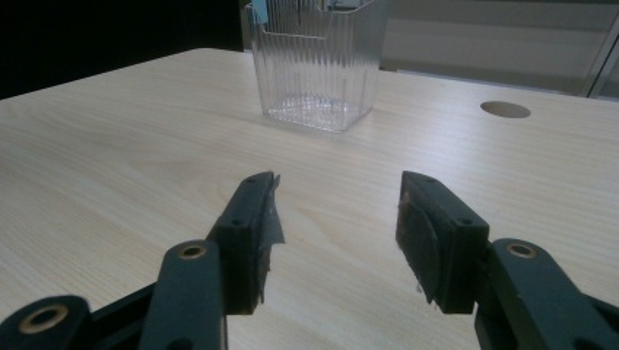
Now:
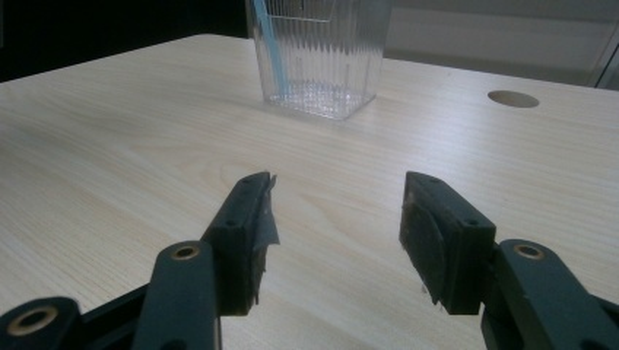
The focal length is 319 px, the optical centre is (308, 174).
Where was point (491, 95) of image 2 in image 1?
[483, 106]
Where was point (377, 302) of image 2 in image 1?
[372, 315]
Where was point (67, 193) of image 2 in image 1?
[67, 209]
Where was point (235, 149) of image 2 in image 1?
[233, 163]
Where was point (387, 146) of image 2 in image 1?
[382, 158]
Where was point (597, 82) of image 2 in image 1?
[590, 90]
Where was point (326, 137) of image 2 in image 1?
[322, 150]
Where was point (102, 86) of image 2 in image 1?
[102, 102]
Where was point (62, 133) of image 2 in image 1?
[62, 149]
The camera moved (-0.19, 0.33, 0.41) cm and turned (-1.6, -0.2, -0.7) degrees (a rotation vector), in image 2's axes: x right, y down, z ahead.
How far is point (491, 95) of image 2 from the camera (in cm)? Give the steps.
In image 1: (483, 106)
Lens distortion: small
With the camera's turn undone = (483, 106) rotated by (1.6, 0.2, 0.7) degrees = (486, 99)
Disparity in x = 486 - 491 = -5 px, too small to triangulate
Estimated depth ≈ 34.7 cm
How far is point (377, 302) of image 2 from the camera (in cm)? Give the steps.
In image 1: (372, 315)
Lens distortion: small
With the camera's turn undone = (372, 315) rotated by (1.6, 0.2, 0.7) degrees = (371, 305)
Disparity in x = 371 - 377 = -6 px, too small to triangulate
Estimated depth ≈ 14.4 cm
